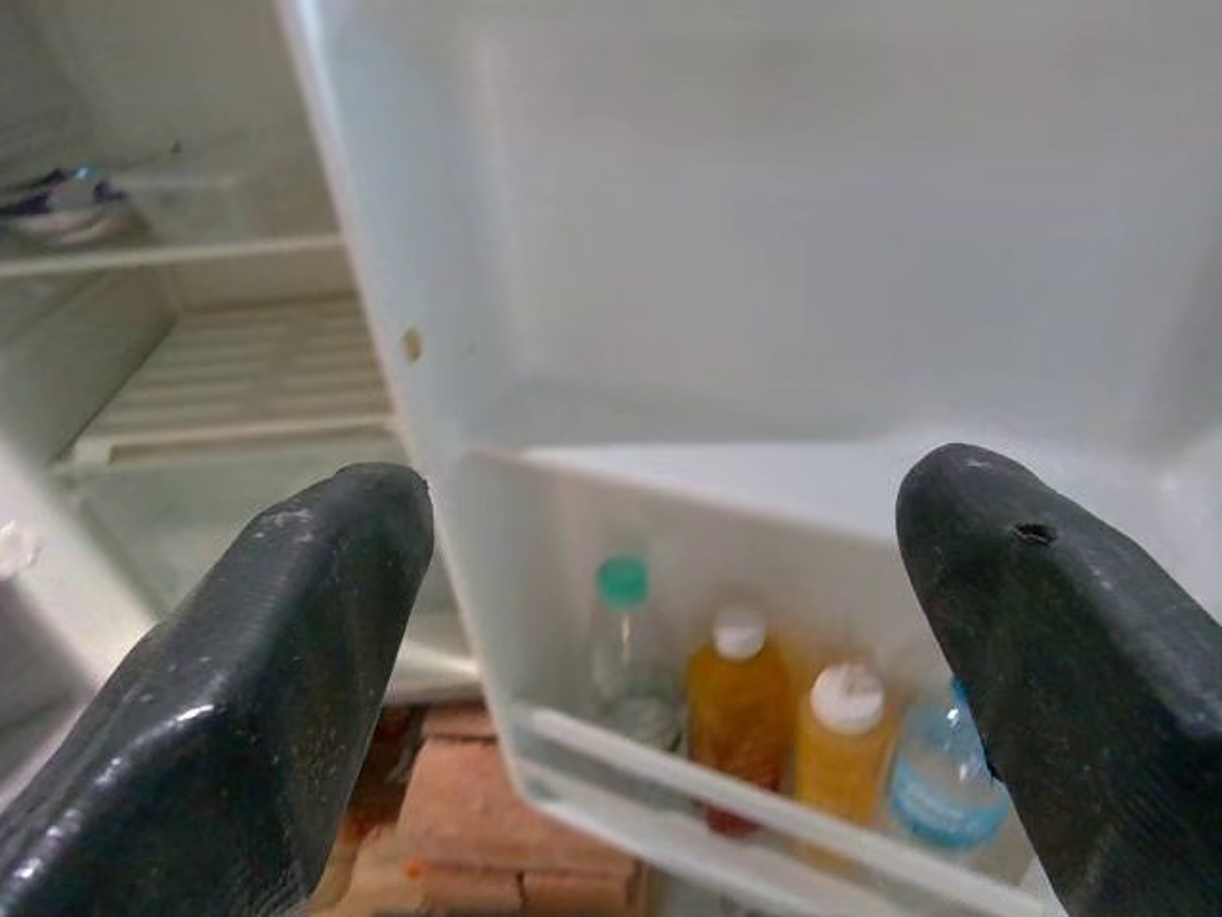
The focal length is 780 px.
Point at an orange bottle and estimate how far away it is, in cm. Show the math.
Pixel: (739, 730)
Edge pixels: (687, 701), (790, 695)
Apparent span = sqrt((790 - 687)^2 + (701 - 695)^2) = 103 px
Physical span ≈ 6.4 cm
Distance = focal length * physical span / apparent span = 780 * 6.4 / 103 = 48.5 cm
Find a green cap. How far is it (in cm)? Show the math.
Pixel: (621, 574)
Edge pixels: (598, 581), (648, 581)
Apparent span = 648 - 598 = 50 px
Physical span ≈ 3.2 cm
Distance = focal length * physical span / apparent span = 780 * 3.2 / 50 = 49.9 cm
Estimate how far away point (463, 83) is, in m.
0.328
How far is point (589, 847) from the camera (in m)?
0.670
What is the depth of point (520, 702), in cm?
53.1
